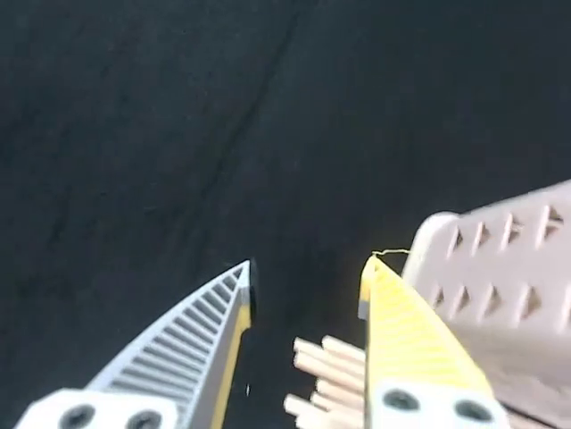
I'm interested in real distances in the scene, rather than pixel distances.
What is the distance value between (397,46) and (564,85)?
105 millimetres

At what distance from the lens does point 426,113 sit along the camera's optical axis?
21.3 centimetres

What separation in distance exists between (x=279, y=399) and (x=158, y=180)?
10.8 centimetres

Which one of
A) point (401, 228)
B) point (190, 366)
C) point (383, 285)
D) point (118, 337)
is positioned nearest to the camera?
point (190, 366)

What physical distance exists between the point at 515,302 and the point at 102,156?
16.5cm

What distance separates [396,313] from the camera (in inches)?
4.14

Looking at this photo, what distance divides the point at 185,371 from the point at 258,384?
97 mm

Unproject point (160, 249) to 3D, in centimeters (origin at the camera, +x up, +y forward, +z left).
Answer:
(-1.7, 17.5, 5.0)

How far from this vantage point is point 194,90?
19.1 centimetres

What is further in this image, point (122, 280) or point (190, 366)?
point (122, 280)

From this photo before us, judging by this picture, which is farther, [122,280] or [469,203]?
[469,203]

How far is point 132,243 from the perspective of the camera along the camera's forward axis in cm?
17.3

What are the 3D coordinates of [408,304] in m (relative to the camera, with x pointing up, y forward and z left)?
(-0.025, 0.109, -0.035)

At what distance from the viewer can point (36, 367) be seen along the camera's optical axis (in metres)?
0.158

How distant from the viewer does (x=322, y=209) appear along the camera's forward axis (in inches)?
7.57

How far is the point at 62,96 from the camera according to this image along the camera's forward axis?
0.179 meters

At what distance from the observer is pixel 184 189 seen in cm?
18.1

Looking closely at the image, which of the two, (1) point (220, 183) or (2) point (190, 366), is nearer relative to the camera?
(2) point (190, 366)

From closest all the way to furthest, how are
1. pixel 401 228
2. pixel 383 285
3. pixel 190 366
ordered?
pixel 190 366 < pixel 383 285 < pixel 401 228

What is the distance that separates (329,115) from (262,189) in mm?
52

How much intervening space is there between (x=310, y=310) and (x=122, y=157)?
108 mm

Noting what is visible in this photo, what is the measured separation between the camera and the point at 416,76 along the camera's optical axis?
0.216m

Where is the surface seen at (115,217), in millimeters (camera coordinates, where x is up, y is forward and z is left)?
(-3, 174, 68)
